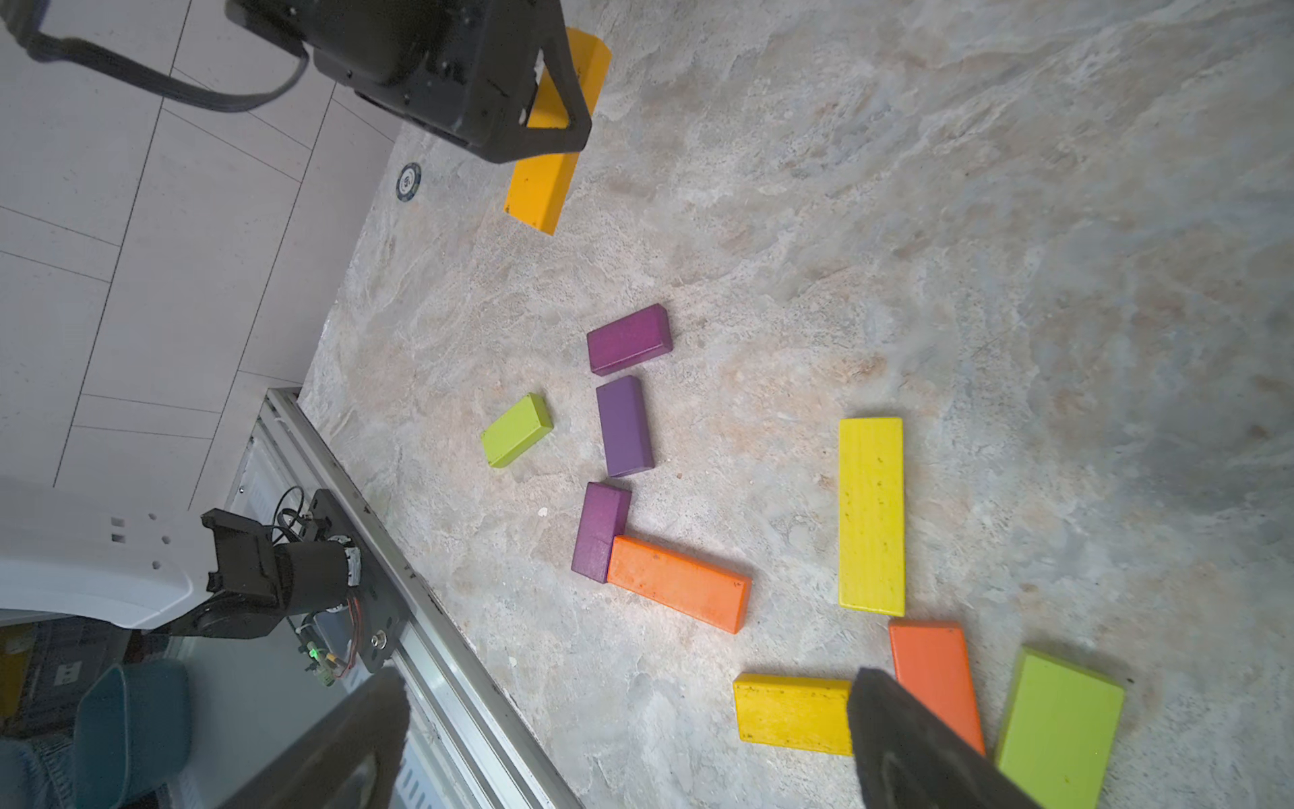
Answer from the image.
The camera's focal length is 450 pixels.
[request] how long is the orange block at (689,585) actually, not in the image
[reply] 9.1 cm
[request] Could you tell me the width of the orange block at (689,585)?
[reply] 3.1 cm
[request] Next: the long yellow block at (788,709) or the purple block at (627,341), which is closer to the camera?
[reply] The long yellow block
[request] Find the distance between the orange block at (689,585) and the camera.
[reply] 27.4 cm
